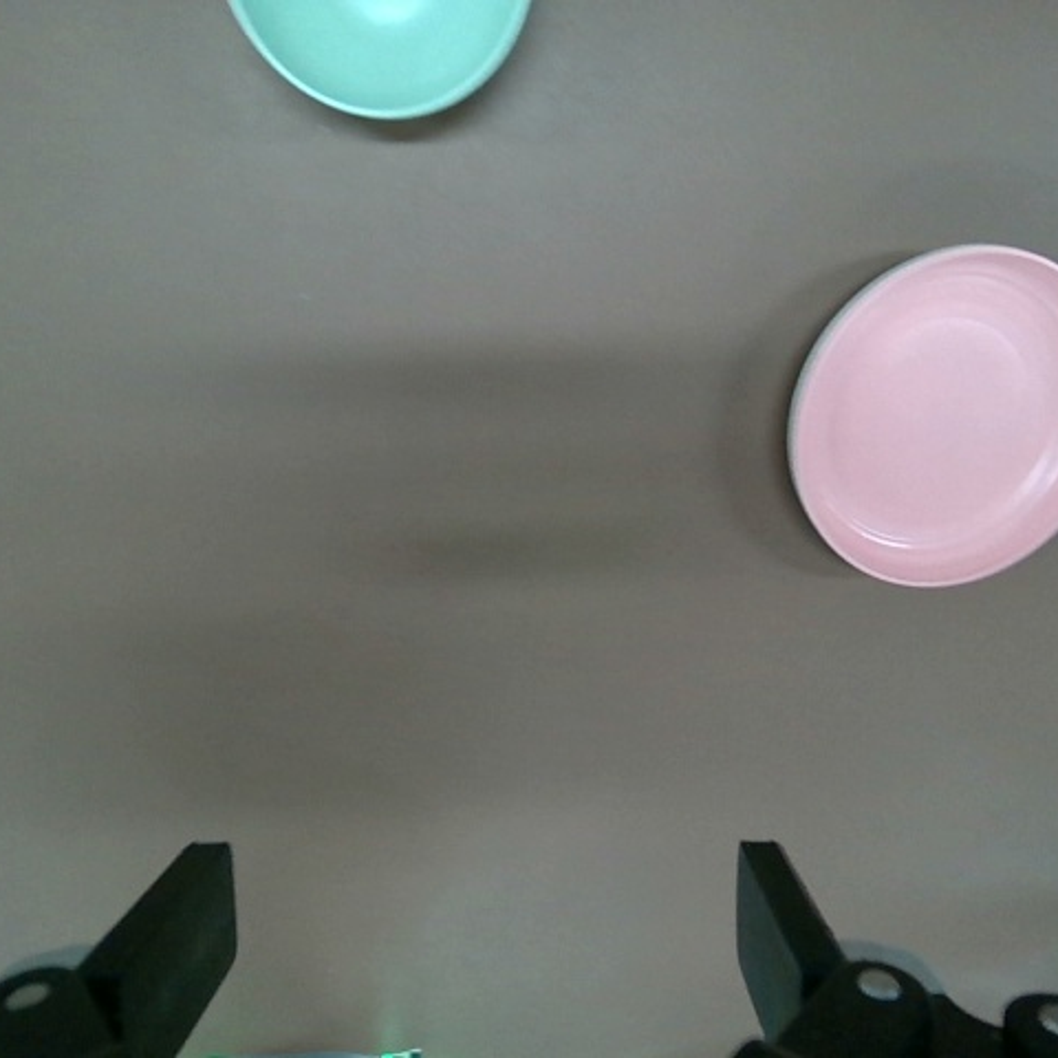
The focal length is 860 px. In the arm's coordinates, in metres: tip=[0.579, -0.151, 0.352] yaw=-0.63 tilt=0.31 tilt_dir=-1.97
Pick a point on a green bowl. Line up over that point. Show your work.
Green bowl: at (391, 60)
Where the gripper would land: (477, 414)
Error right in the picture ≈ -0.033 m
Error up in the picture ≈ 0.179 m
Picture right, in the arm's axes = (cos(yaw), sin(yaw)) = (cos(-0.63), sin(-0.63)) = (0.808, -0.589)
Picture up, in the arm's axes = (-sin(yaw), cos(yaw)) = (0.589, 0.808)
Move = error right × picture right + error up × picture up = -0.033 × (0.808, -0.589) + 0.179 × (0.589, 0.808) = (0.079, 0.164) m
Target = tip + move = (0.579, -0.151) + (0.079, 0.164) = (0.658, 0.013) m
Length of the move = √(0.079² + 0.164²) = 0.182 m
Lined up to begin with (within 0.02 m)? 0.182 ≥ 0.02, so no
